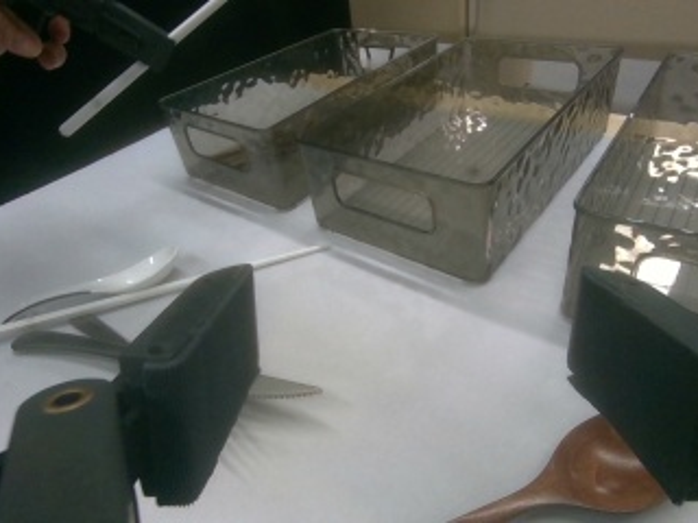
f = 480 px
Estimate the true distance between the point at x=182, y=325 and the point at x=258, y=166. Use millimetres. Roughly is fine. Use a full sentence. The point at x=258, y=166 lies at a distance from the point at x=182, y=325 of about 339 millimetres.
Which is at a greater distance from the camera, the point at x=258, y=166 or the point at x=182, y=325? Use a full sentence. Out of the point at x=258, y=166 and the point at x=182, y=325, the one further from the camera is the point at x=258, y=166.
Checking: how far is the point at x=22, y=301 from my camera right now? Use millimetres. Roughly is fine. Use a full sentence. In camera coordinates, the point at x=22, y=301 has a depth of 370 millimetres.
